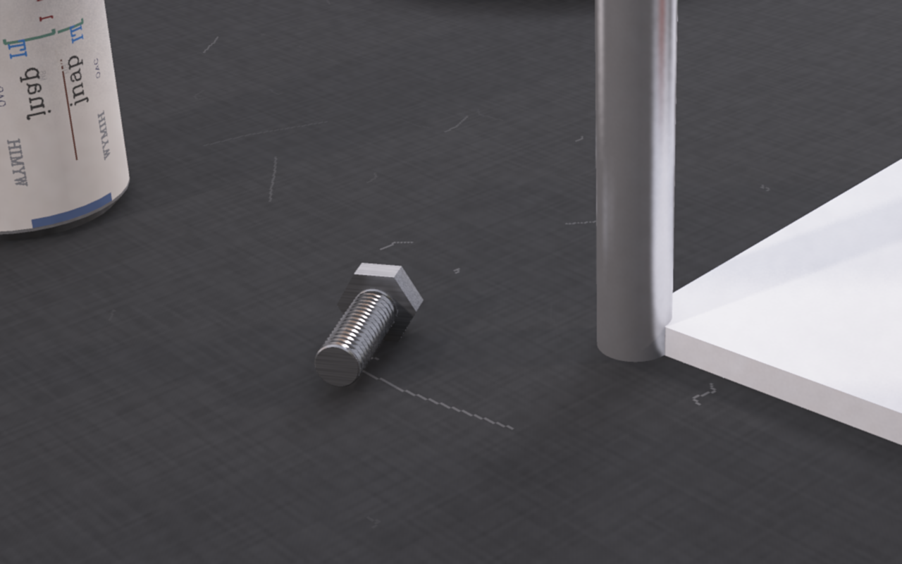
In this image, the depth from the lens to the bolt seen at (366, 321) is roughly 40 cm.
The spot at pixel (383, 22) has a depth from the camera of 67 cm.
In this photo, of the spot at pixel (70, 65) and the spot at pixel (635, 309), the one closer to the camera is the spot at pixel (635, 309).
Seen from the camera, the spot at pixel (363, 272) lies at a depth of 42 cm.
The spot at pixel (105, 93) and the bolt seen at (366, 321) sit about 14 cm from each other.
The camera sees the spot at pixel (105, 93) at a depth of 49 cm.
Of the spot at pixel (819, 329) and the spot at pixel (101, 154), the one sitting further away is the spot at pixel (101, 154).
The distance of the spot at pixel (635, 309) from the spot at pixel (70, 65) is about 19 cm.
